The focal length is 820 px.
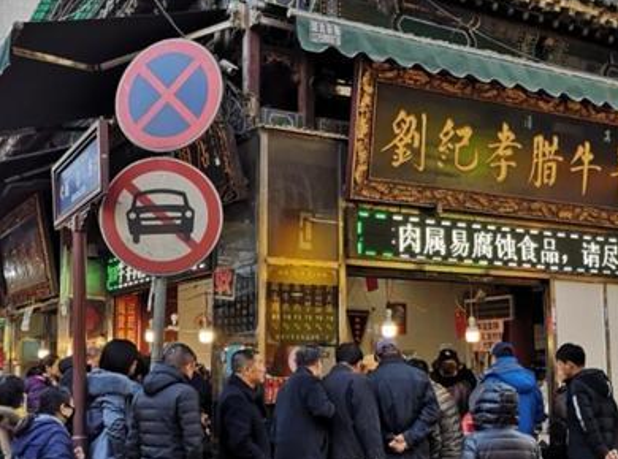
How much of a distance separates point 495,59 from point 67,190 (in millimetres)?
4260

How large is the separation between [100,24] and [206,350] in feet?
17.4

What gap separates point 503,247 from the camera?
8.75 meters

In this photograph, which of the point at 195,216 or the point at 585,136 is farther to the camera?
the point at 585,136

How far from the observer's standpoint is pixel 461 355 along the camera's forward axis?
1430 centimetres

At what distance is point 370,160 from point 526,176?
2.04 metres

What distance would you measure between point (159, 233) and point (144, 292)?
561cm

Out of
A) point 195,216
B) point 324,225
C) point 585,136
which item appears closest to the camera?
point 195,216

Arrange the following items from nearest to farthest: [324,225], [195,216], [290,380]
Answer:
[195,216] < [290,380] < [324,225]

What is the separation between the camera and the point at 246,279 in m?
7.24

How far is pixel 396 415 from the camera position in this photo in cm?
674

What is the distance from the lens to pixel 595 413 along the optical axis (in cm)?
787

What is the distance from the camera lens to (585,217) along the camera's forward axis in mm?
9339

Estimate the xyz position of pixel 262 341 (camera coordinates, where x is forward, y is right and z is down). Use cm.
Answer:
(701, -40, 96)

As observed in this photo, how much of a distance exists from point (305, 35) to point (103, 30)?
5.89 ft

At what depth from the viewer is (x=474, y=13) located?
883cm

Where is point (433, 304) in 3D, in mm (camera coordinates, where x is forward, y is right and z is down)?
(14304, 2128, 1296)

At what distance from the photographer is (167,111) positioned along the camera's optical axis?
17.9ft

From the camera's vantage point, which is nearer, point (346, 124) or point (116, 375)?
point (116, 375)

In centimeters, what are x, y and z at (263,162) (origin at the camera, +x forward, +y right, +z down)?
(725, -40, -59)

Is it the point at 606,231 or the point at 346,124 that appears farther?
the point at 606,231

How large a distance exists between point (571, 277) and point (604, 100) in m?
1.95

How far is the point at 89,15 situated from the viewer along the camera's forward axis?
10079 mm
